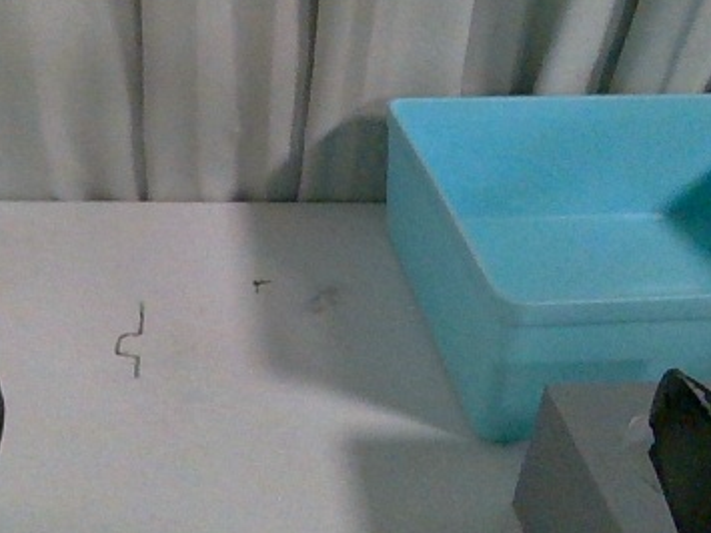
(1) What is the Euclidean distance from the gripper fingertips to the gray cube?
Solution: 0.264 metres
